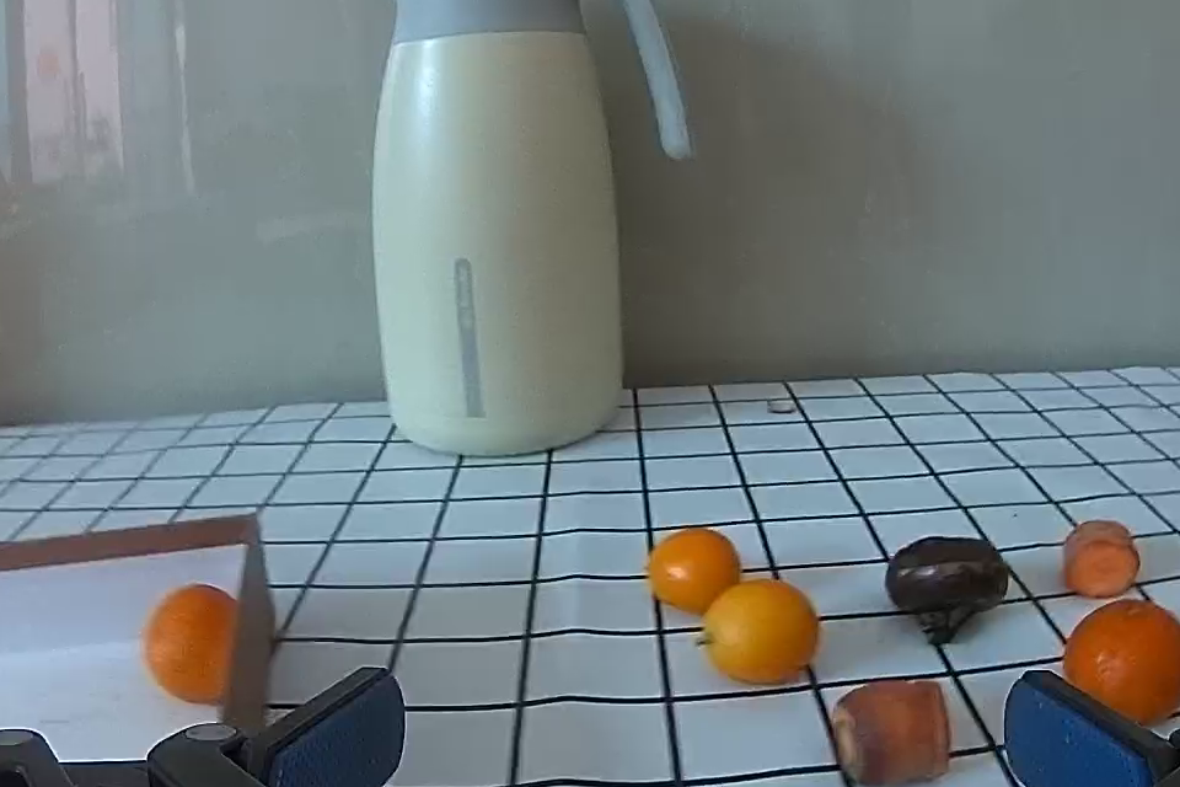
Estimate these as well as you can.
- Were the cream thermos jug swapped with the dark wrinkled fruit at [937, 581], would the cream thermos jug move toward the left side of the frame?
a) no
b) yes
- a
- To back away from the dark wrinkled fruit at [937, 581], should the gripper move toward the right or left side of the image?
a) right
b) left
- b
- A mislabeled point sits on the cream thermos jug although it was supposed to mark the orange at [1127, 652]. Is the mistake an offset to the right or left?
a) right
b) left
- b
- Sweeping upward from the bottom border of the picture, would the dark wrinkled fruit at [937, 581] be reached after the cream thermos jug?
a) yes
b) no
- b
- Is less or more of the orange at [1127, 652] found on the photo's right half than on its left half?
a) less
b) more
- b
